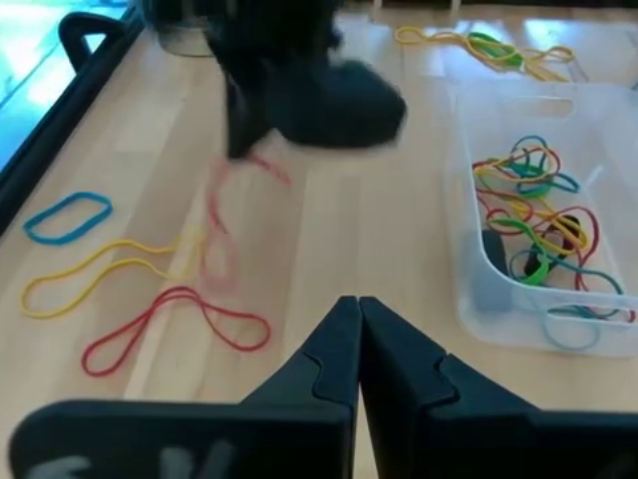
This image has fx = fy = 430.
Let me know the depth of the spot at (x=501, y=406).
around 5.7 centimetres
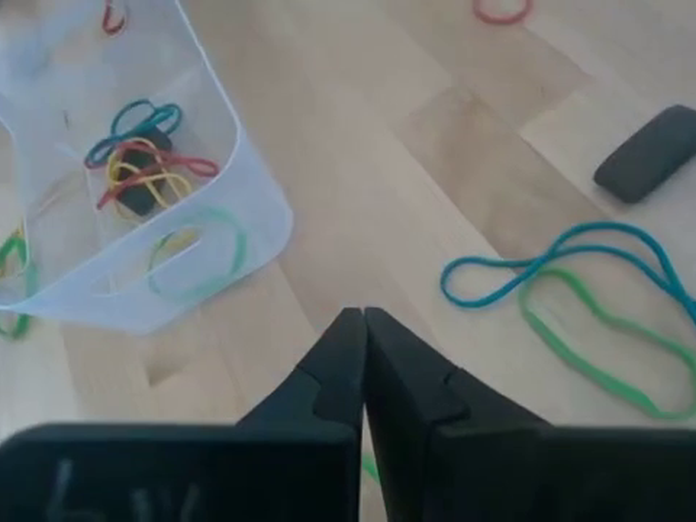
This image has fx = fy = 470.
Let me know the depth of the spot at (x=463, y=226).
around 23.4 centimetres
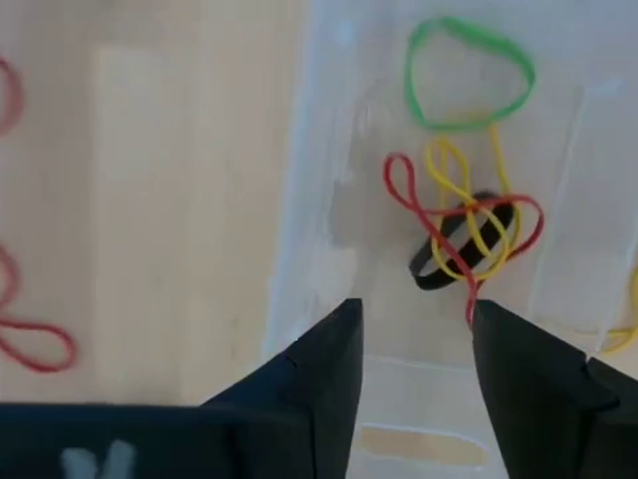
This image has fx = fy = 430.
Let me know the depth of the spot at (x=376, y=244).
around 22.3 centimetres
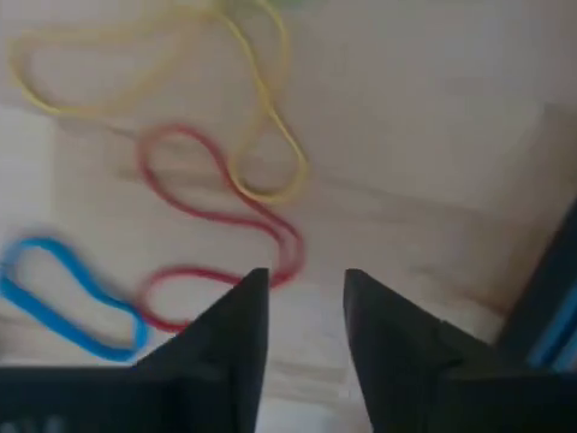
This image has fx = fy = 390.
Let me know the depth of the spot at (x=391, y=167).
around 15.3 centimetres
